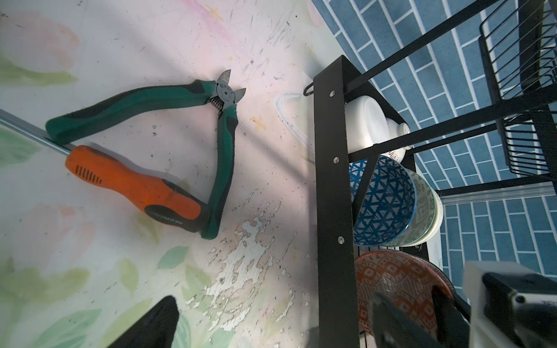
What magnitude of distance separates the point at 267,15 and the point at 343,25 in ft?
0.818

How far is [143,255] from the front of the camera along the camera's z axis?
16.0 cm

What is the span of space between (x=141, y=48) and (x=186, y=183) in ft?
0.411

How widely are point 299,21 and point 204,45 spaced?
9.01 inches

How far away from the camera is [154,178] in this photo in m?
0.153

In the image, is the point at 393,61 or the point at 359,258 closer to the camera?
the point at 393,61

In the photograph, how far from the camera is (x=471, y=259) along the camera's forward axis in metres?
0.689

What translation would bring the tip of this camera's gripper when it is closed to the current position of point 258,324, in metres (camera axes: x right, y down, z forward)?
(-0.012, 0.086, 0.120)

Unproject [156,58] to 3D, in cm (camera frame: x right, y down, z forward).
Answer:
(-11.2, -12.1, 19.1)

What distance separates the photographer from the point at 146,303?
0.157 meters

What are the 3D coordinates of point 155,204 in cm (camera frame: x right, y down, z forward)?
(-8.7, 1.0, 14.7)

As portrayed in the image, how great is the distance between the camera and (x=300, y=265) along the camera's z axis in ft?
0.868

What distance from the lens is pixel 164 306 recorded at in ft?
0.278

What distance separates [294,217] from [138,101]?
8.17 inches

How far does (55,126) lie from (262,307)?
229mm

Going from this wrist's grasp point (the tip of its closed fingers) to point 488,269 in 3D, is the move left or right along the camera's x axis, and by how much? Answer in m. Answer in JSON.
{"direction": "right", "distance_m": 0.148}

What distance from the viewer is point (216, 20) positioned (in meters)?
0.243

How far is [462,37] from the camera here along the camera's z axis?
408 millimetres

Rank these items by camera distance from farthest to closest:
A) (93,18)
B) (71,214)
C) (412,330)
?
(93,18)
(71,214)
(412,330)

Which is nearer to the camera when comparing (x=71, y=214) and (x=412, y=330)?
(x=412, y=330)

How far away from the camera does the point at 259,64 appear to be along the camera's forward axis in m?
0.277

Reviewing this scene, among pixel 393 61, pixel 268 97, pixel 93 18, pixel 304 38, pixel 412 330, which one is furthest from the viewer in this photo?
pixel 304 38

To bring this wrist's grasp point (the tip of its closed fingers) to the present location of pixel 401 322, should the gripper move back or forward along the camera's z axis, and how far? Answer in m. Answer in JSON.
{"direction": "back", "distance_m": 0.023}

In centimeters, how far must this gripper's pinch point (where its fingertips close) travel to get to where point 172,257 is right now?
11.7

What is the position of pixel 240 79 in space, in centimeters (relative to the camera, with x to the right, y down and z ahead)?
(-4.0, -13.4, 25.2)

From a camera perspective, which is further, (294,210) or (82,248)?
(294,210)

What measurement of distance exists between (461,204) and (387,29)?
72.9cm
